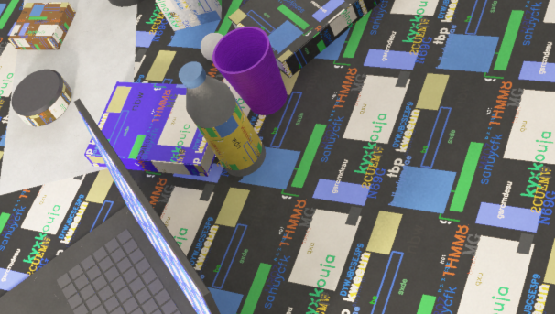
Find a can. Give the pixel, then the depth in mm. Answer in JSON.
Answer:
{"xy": [41, 97], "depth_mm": 1517}

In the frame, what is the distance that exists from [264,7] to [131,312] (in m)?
0.467

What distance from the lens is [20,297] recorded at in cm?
135.5

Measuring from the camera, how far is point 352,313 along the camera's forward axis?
120.1cm

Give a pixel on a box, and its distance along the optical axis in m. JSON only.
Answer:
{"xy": [42, 26], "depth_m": 1.618}

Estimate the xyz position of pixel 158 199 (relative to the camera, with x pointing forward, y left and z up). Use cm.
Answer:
(138.6, 15.6, -5.5)

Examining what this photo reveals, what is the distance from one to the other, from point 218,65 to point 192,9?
20.1 centimetres

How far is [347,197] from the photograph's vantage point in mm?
1291

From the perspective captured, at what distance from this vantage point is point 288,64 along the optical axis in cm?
141.3

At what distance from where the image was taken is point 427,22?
1404 mm

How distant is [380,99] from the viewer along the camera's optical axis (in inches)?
53.47

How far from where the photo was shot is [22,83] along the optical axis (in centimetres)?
154.8

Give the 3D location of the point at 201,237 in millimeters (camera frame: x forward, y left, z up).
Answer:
(1329, 96, -101)

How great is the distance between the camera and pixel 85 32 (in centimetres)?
161.8
